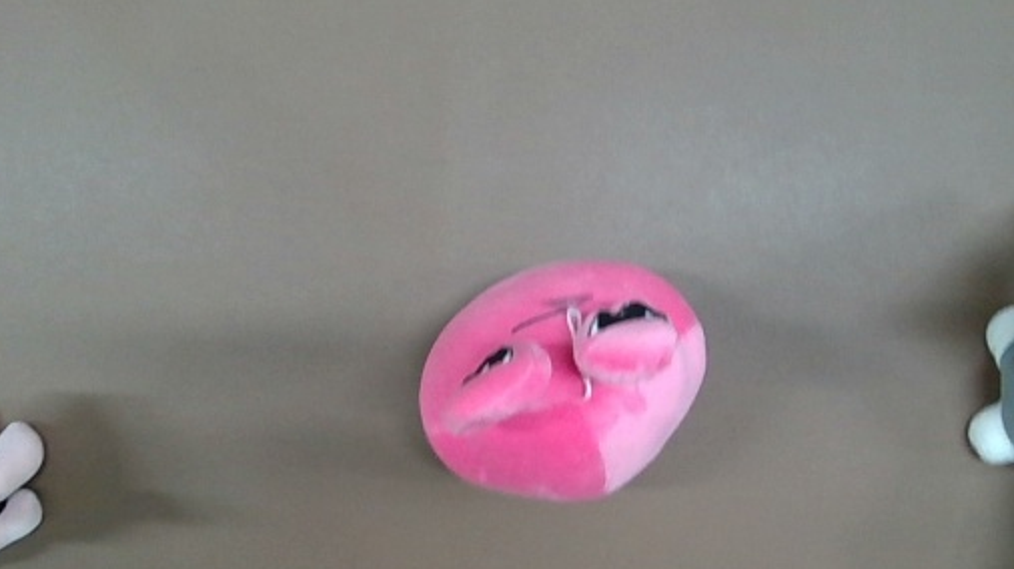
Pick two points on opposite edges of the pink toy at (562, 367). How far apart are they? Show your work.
Physical size ≈ 14.8 cm
Opposite edges: (562, 263), (562, 499)
Apparent size = 499 - 263 = 236 px
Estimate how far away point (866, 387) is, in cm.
56.7
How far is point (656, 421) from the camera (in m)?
0.46
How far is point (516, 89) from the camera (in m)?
0.56
